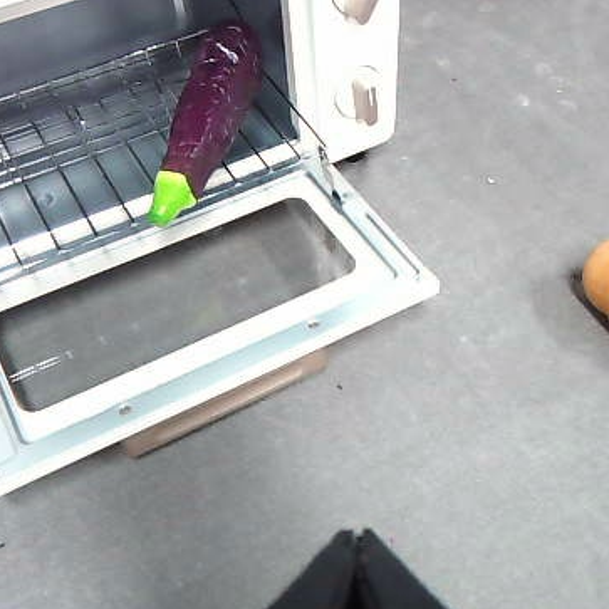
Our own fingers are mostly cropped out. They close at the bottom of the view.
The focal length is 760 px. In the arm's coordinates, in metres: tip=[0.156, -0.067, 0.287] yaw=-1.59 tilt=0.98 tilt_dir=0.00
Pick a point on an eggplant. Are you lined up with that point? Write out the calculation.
Eggplant: at (210, 113)
Going straight down, the gripper lands: below the picture
Offset right in the picture ≈ -0.094 m
Offset up in the picture ≈ 0.370 m
Picture right, in the arm's axes = (cos(yaw), sin(yaw)) = (cos(-1.59), sin(-1.59)) = (-0.019, -1.000)
Picture up, in the arm's axes = (-sin(yaw), cos(yaw)) = (1.000, -0.019)
Move = offset right × picture right + offset up × picture up = -0.094 × (-0.019, -1.000) + 0.370 × (1.000, -0.019) = (0.372, 0.087) m
New position = tip + move = (0.156, -0.067) + (0.372, 0.087) = (0.528, 0.020) m
Distance to move = √(0.372² + 0.087²) = 0.382 m
Lined up (within 0.02 m)? 0.382 ≥ 0.02, so no
